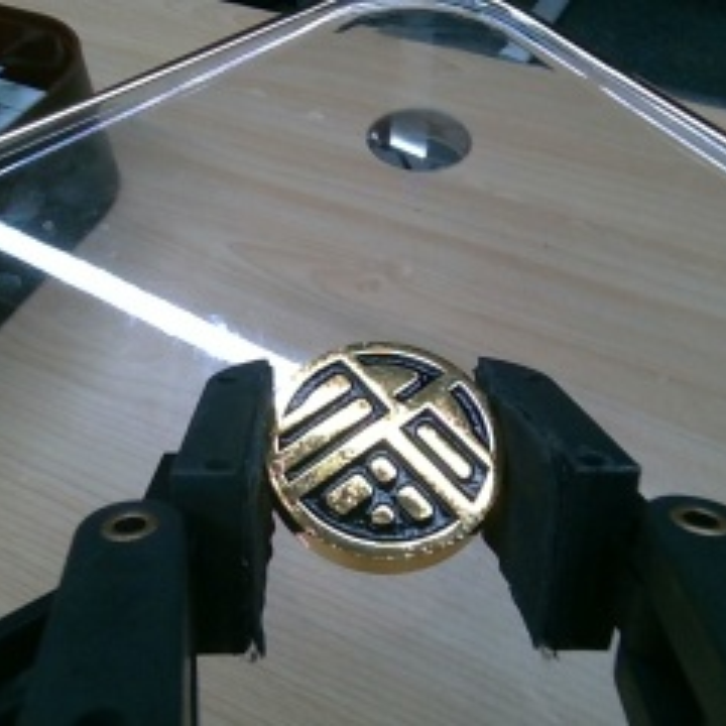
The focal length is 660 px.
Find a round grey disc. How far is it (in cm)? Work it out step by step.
Location: (418, 140)
Endpoints: (367, 140), (470, 140)
Apparent size = 470 − 367 = 103 px
Real size ≈ 5.0 cm
Depth = focal length × real size / apparent size = 660 × 5.0 / 103 = 32.0 cm
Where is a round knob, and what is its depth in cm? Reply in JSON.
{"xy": [382, 458], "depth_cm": 8.6}
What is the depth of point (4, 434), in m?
0.226
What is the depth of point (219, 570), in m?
0.072
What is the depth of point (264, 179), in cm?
30.3
